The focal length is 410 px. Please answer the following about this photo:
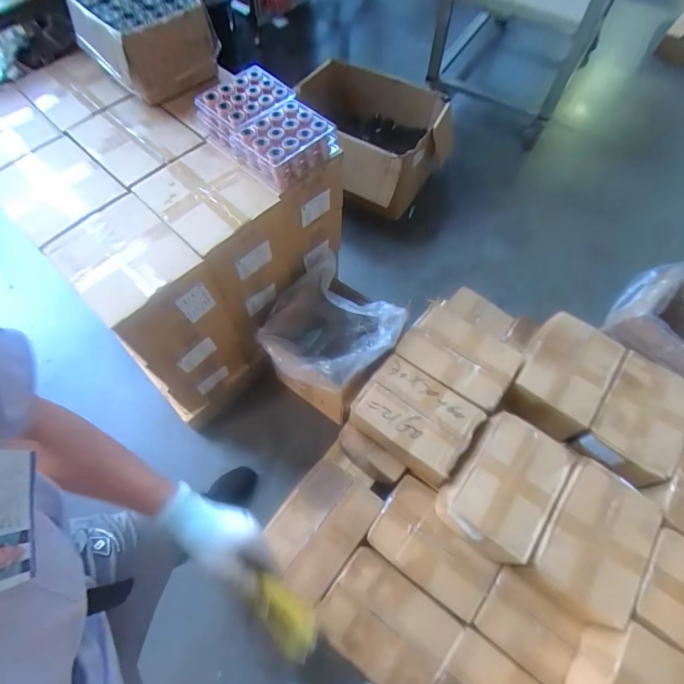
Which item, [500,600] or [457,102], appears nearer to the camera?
[500,600]

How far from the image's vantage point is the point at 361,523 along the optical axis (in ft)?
3.25

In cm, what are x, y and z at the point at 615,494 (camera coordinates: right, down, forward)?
(59.7, 33.2, 90.1)

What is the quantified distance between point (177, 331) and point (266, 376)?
0.44m

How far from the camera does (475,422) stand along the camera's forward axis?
0.98m

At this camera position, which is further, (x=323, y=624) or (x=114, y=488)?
(x=323, y=624)

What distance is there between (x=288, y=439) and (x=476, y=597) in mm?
663

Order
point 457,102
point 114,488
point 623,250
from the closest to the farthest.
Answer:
point 114,488, point 623,250, point 457,102

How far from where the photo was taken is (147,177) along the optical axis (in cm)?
98.2

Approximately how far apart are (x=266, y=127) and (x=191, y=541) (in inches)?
34.27

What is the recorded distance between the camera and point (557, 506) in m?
0.88

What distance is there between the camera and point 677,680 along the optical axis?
760 mm

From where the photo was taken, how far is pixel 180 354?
0.99 metres

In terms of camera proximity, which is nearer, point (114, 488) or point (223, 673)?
point (114, 488)

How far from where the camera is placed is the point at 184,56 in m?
1.02

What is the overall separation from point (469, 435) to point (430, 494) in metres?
0.17

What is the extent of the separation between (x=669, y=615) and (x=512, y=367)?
1.839ft

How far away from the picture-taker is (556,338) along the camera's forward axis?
1.09 m

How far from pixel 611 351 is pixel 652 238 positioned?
0.88 m

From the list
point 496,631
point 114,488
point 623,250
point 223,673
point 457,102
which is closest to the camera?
point 114,488

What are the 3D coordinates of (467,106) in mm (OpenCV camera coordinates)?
(621, -1165, 2049)

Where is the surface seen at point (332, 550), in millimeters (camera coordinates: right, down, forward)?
(-22, 488, 966)

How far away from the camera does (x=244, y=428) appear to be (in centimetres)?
132.0
